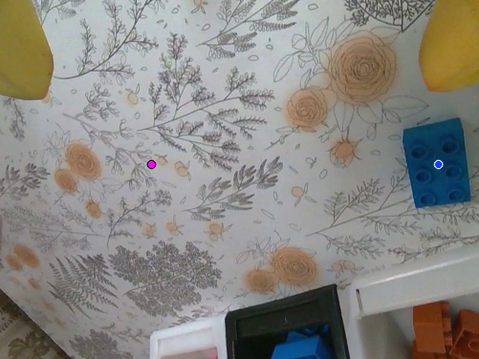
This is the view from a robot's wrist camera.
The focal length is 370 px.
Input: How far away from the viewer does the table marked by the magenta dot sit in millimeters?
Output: 324 mm
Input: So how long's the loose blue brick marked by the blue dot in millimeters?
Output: 50 mm
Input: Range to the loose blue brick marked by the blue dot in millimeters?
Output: 218 mm
